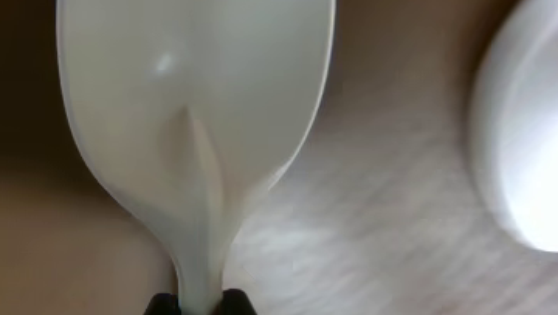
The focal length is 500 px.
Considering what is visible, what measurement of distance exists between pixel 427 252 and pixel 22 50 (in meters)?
0.106

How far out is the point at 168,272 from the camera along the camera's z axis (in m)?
0.126

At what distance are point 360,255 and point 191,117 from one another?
0.056 metres

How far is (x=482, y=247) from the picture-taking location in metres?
0.133

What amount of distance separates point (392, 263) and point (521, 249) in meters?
0.031

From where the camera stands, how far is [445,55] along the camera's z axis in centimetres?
11.4

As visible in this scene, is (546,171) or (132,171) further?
(546,171)

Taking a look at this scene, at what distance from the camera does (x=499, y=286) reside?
13.7cm

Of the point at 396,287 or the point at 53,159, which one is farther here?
the point at 396,287

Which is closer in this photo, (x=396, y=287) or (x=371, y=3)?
(x=371, y=3)

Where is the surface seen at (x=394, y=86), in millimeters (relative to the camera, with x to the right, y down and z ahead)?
(24, -16, 115)

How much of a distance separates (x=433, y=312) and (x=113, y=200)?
0.086m

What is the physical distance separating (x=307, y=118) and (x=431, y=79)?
0.091 feet

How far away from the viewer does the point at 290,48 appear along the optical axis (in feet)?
0.341

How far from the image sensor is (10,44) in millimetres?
100

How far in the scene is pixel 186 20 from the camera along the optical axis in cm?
9.8

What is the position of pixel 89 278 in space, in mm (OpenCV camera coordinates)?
(-49, 31, 124)

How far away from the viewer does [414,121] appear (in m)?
0.119

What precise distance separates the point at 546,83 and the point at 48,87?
0.355 feet

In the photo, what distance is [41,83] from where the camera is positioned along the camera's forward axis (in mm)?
104

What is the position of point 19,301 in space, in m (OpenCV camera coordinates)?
(-0.068, 0.038, 0.124)
